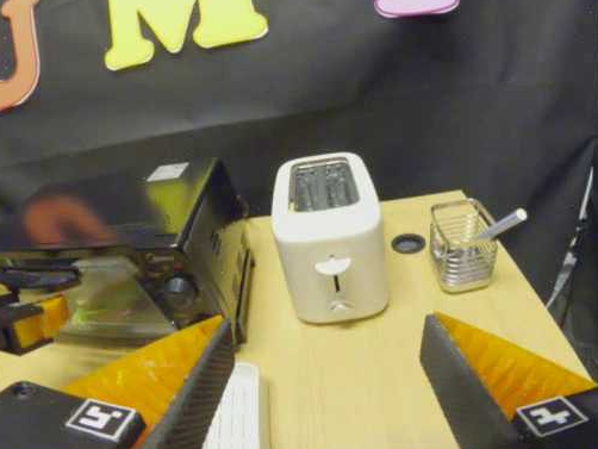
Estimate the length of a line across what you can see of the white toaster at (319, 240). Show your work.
Physical size ≈ 11.5 cm
Edges: (275, 247), (384, 231)
Size in the image = √((384 − 275)² + (247 − 231)²) = 110 px
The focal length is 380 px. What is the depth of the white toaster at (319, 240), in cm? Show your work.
Distance = focal length × physical size / size in the image = 380 × 11.5 / 110 = 39.7 cm
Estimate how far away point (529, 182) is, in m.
0.774
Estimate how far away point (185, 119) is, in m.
0.738
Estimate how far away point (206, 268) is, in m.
0.367
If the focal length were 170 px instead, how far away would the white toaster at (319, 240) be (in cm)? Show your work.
Distance = focal length × physical size / size in the image = 170 × 11.5 / 110 = 17.8 cm
